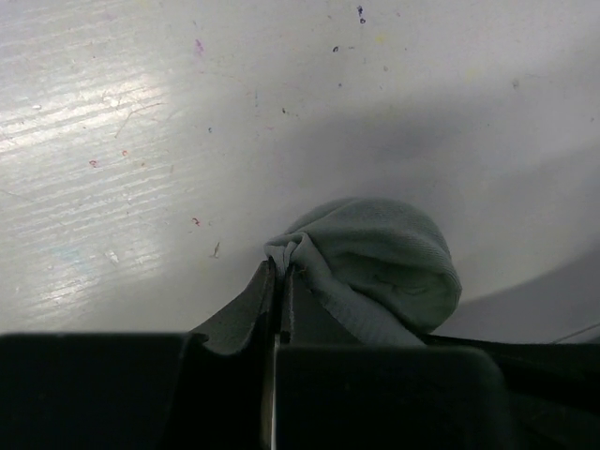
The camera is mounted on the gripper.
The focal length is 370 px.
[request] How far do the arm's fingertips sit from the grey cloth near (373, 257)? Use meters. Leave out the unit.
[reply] 0.037
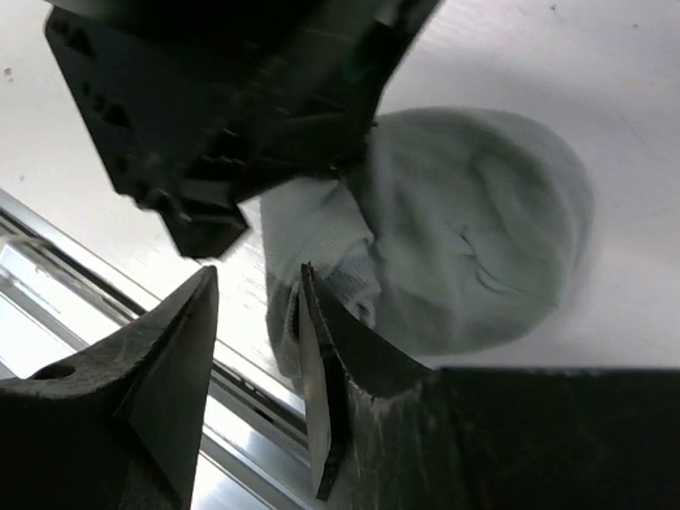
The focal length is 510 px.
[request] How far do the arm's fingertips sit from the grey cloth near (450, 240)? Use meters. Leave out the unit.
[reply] 0.061
